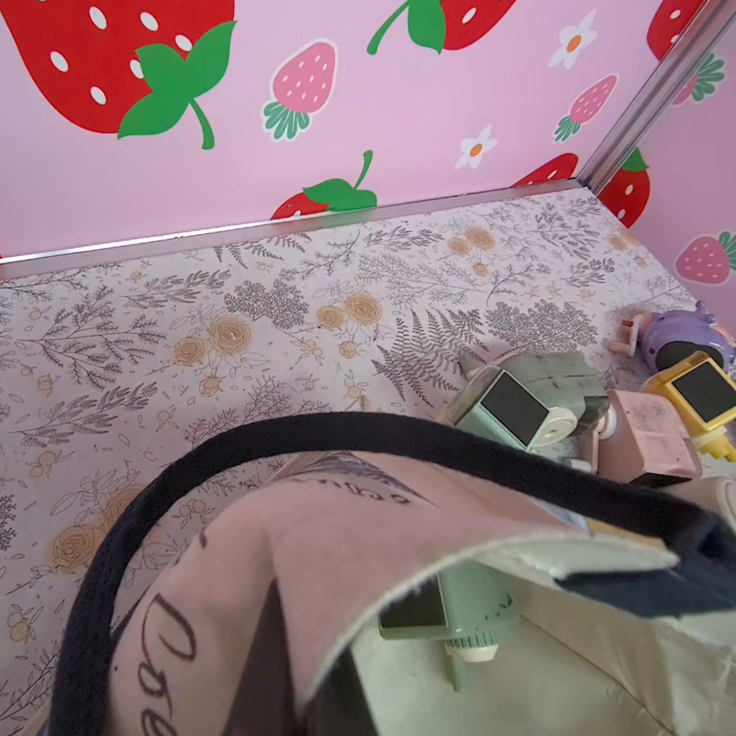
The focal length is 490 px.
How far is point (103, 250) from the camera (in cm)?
48.2
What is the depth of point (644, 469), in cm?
39.2
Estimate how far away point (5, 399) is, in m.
0.379
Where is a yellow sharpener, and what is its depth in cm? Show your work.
Pixel: (705, 396)
Endpoints: (686, 427), (733, 383)
Size in the image = sqrt((733 - 686)**2 + (427 - 383)**2) = 64 px
Physical size ~ 5.4 cm
Depth = focal length * physical size / size in the image = 490 * 5.4 / 64 = 41.3 cm
